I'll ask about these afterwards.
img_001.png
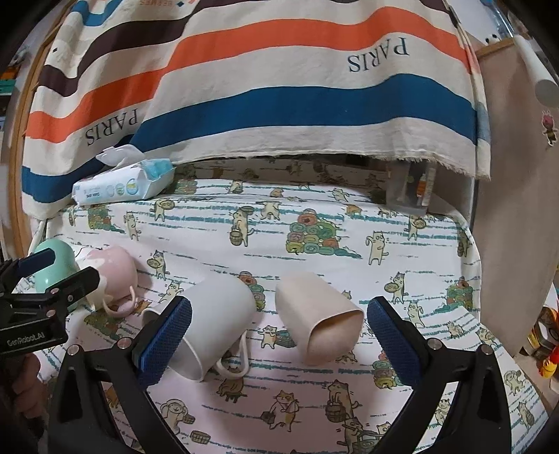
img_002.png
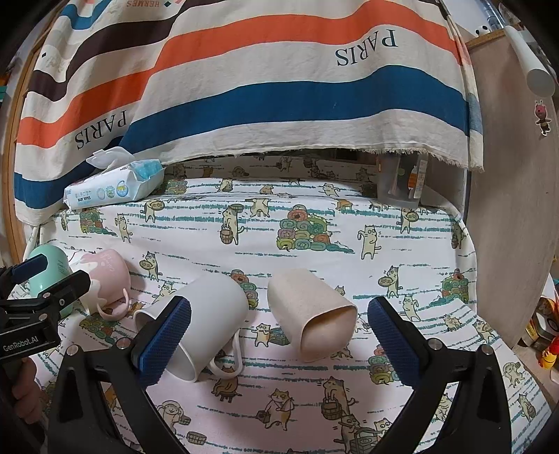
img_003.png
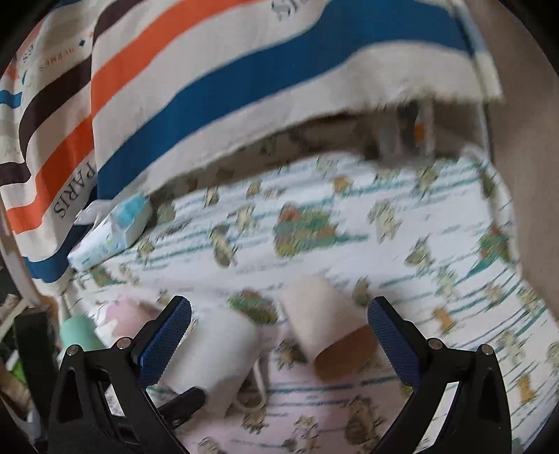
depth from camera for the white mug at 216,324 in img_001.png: 0.187 m.
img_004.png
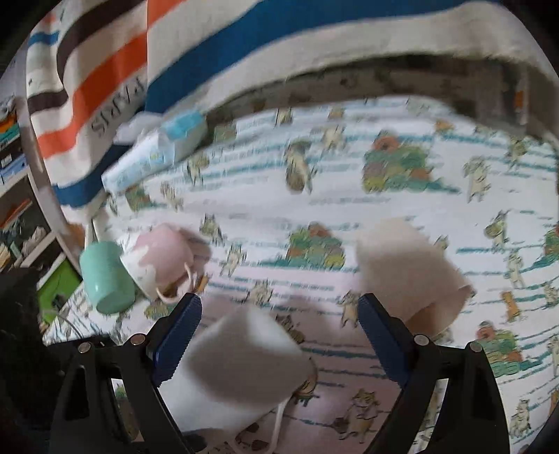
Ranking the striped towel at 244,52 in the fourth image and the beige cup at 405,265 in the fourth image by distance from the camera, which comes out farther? The striped towel.
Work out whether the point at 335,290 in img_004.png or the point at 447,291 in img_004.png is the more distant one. The point at 335,290 in img_004.png.
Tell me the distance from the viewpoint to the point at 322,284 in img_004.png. 0.234 m.
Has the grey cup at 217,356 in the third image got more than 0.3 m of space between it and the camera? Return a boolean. False
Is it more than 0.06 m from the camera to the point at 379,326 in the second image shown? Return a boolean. True
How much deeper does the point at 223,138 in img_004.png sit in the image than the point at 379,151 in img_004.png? 0.132 m.
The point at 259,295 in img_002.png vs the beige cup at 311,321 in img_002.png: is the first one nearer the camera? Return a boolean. False
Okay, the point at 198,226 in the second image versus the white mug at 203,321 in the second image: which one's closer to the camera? The white mug at 203,321 in the second image.
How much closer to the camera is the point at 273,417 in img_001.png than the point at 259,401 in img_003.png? 0.040 m.
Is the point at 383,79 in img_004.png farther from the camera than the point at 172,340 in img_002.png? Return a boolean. True
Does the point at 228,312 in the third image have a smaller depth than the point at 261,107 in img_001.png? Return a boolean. True
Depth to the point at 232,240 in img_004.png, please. 0.307 m.
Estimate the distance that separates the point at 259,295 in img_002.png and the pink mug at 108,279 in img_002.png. 0.234 m.
